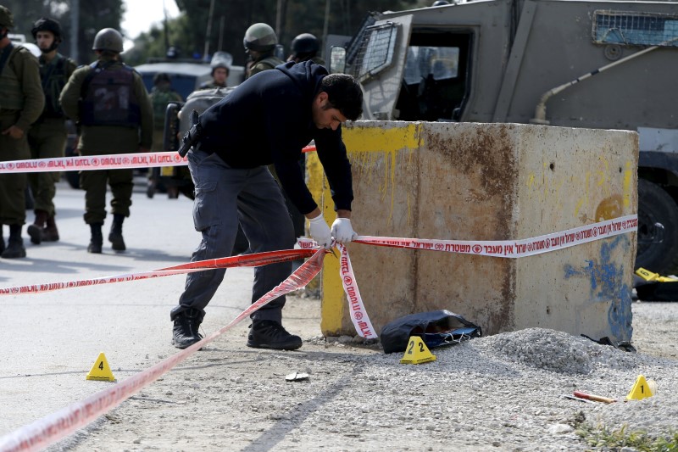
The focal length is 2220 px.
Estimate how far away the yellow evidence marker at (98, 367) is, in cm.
991.4
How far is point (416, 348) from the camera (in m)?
10.64
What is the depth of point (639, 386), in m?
9.23
